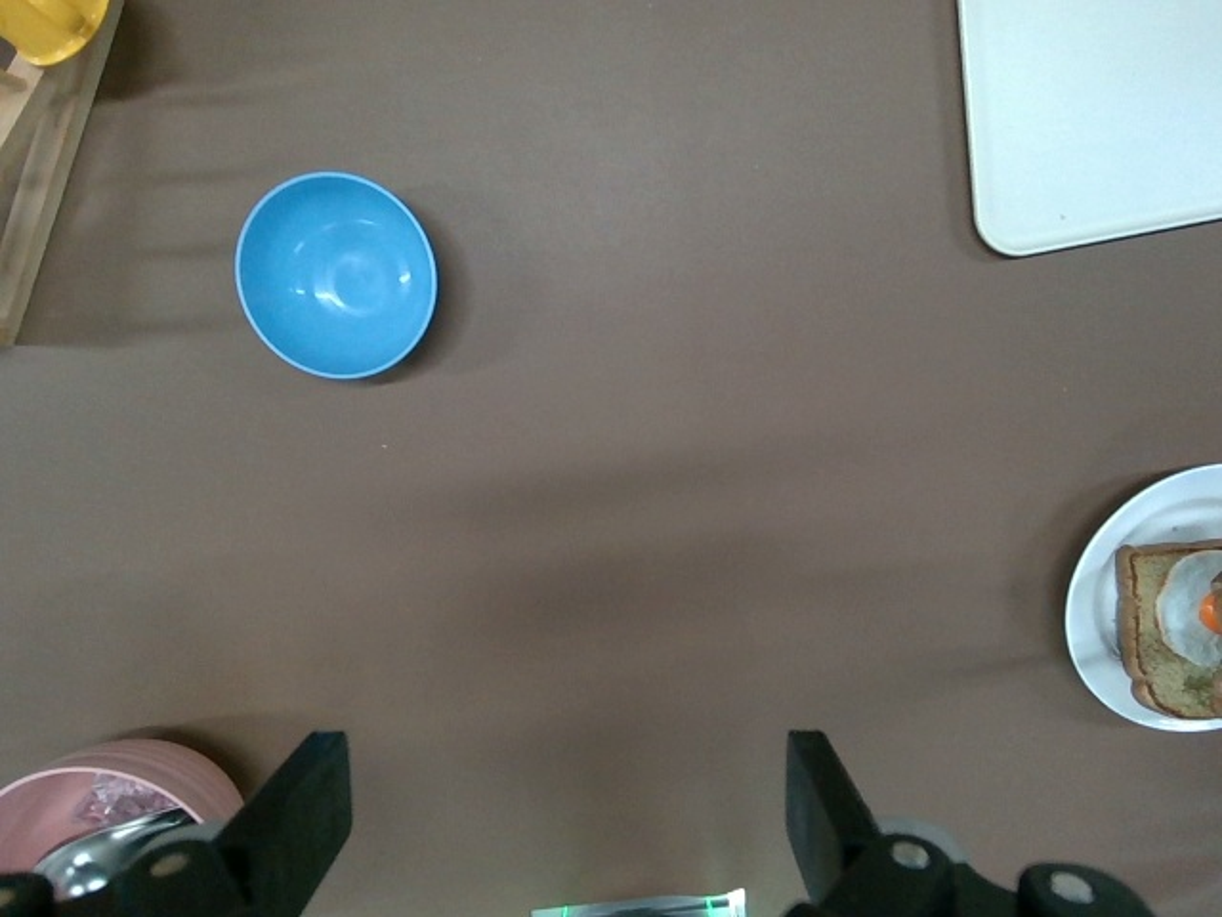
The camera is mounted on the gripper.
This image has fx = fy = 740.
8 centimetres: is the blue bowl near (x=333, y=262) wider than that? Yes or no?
Yes
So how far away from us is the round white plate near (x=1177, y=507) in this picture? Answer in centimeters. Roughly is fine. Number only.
56
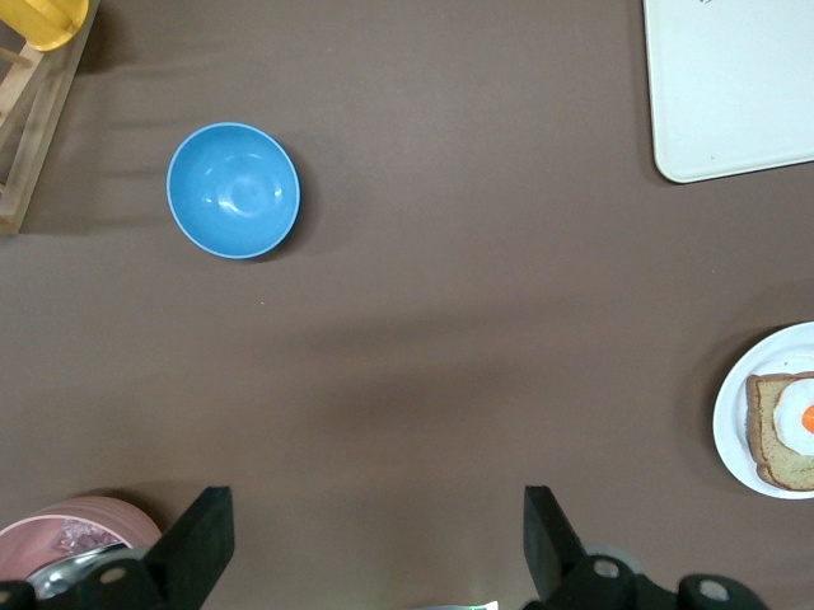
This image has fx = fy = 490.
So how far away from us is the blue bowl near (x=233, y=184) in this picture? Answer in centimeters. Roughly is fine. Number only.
54
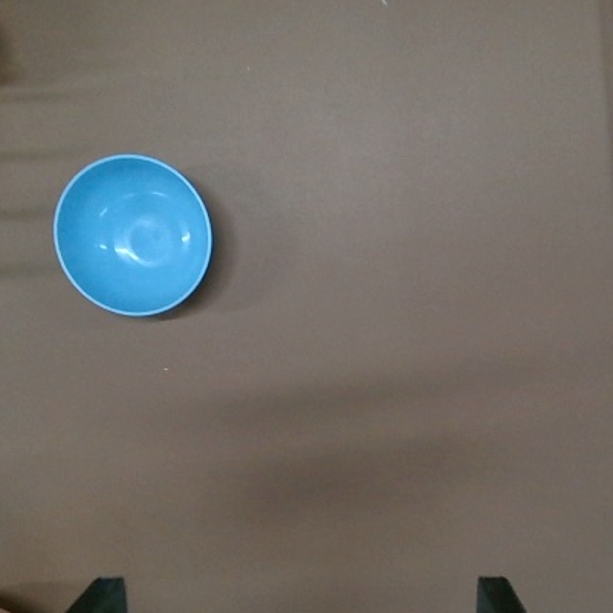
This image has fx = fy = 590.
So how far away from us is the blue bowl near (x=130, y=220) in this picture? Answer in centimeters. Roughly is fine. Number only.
54
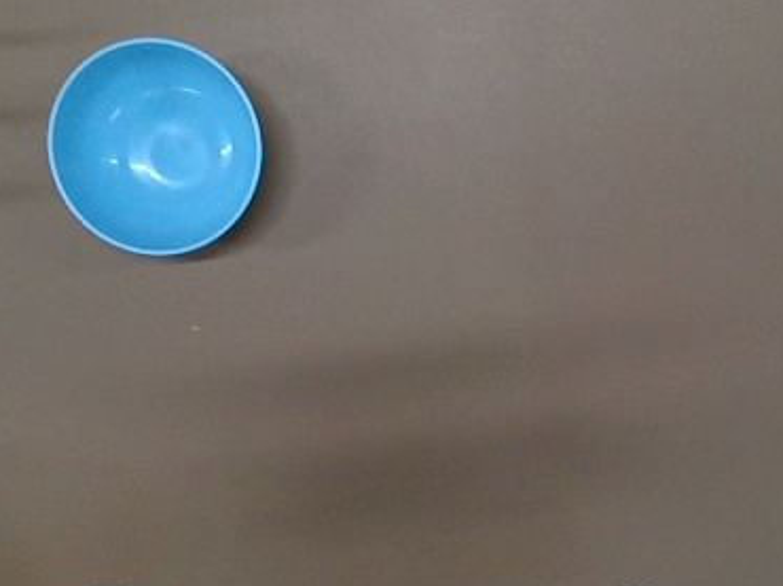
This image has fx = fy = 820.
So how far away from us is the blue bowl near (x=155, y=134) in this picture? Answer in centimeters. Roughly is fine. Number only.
55
